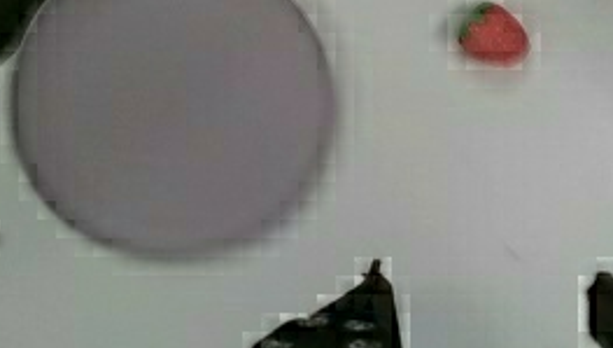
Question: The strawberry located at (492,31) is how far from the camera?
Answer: 51.3 centimetres

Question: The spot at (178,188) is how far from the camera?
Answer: 49.5 centimetres

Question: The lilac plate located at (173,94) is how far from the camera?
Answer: 48.8 centimetres

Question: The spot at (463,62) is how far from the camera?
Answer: 51.4 centimetres

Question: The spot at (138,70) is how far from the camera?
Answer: 48.5 centimetres

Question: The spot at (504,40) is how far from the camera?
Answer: 51.3 centimetres

